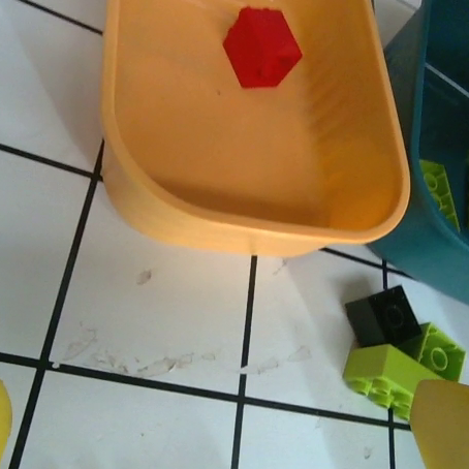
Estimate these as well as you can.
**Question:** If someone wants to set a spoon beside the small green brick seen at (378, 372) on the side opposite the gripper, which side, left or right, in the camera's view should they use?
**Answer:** Right

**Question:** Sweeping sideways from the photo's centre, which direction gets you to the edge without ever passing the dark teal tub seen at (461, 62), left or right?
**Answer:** Left

